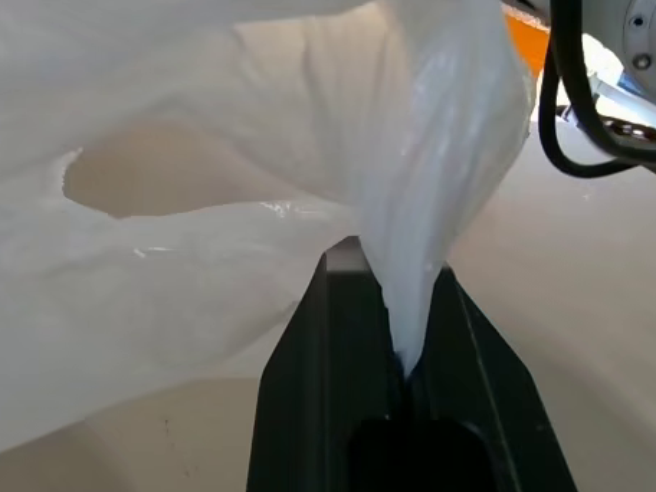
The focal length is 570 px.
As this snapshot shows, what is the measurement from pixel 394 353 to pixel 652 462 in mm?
212

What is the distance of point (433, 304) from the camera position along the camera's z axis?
6.9 centimetres

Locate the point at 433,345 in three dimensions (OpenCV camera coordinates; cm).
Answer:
(1.2, 1.1, 6.4)

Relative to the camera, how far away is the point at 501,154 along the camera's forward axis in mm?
78

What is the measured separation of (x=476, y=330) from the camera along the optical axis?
0.222 feet

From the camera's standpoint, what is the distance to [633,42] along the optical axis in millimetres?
166

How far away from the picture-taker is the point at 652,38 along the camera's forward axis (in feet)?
0.531

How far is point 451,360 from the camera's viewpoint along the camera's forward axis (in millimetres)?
64

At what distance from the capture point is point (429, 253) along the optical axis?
0.236 feet

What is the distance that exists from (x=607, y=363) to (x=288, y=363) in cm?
25.3

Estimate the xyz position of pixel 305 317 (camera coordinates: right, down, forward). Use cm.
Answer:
(-0.3, 0.8, 6.8)

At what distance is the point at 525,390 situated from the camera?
6.4 cm

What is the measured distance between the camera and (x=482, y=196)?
0.248 feet

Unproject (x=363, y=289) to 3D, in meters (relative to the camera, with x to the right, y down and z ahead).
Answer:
(0.004, 0.005, 0.070)
